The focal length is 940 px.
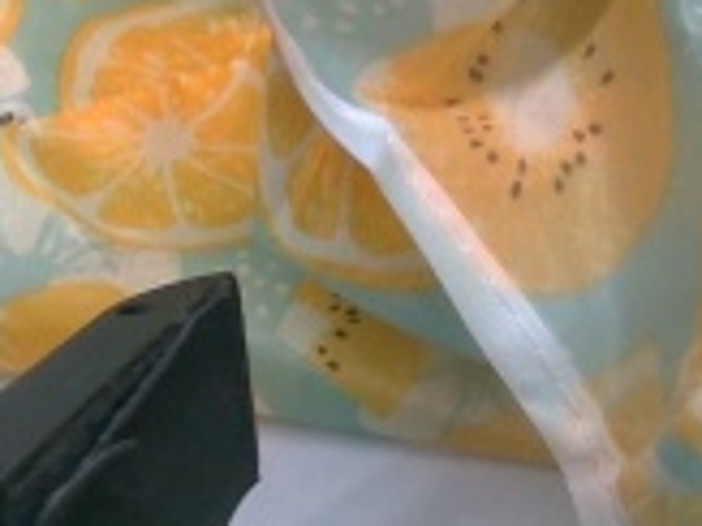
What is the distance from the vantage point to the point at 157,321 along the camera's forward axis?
87 millimetres

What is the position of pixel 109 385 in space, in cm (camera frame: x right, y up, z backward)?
(-1.8, -0.9, -7.7)

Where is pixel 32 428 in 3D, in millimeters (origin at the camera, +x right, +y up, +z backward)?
(-21, -11, -70)

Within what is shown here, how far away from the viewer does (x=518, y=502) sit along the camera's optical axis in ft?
0.501

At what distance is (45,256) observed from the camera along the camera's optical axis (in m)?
0.152

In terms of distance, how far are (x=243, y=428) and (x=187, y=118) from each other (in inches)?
3.41

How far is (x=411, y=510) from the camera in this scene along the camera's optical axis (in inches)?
6.00

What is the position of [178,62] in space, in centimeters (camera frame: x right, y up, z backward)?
(-3.0, 3.6, -18.0)

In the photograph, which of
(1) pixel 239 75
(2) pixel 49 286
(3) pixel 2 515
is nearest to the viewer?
(3) pixel 2 515

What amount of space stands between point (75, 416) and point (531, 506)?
0.098 m

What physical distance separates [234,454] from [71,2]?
0.113 meters

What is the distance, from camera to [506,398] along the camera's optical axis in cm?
14.9

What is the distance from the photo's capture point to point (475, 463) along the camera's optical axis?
0.508 ft

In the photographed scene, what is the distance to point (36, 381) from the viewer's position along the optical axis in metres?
0.078

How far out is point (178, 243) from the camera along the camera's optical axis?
0.508 ft

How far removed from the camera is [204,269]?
0.153m

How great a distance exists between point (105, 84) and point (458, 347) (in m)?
0.076

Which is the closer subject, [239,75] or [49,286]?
[49,286]

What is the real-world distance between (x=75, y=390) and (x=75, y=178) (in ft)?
0.287

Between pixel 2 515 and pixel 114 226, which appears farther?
pixel 114 226

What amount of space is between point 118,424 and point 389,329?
0.260ft

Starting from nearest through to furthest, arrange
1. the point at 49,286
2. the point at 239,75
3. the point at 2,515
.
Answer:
the point at 2,515, the point at 49,286, the point at 239,75
